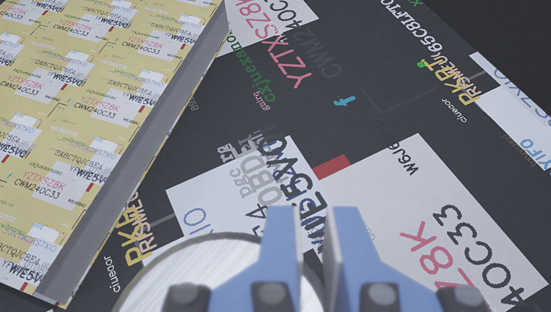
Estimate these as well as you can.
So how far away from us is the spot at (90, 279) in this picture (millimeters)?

237 mm.

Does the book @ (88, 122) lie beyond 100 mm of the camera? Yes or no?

Yes.

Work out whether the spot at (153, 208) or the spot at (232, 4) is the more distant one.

The spot at (232, 4).

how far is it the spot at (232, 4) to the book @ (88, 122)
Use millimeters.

178 mm.

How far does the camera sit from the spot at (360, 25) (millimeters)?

344 mm.

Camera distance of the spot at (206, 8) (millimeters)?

306 mm.

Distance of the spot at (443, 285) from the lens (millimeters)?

230 mm.

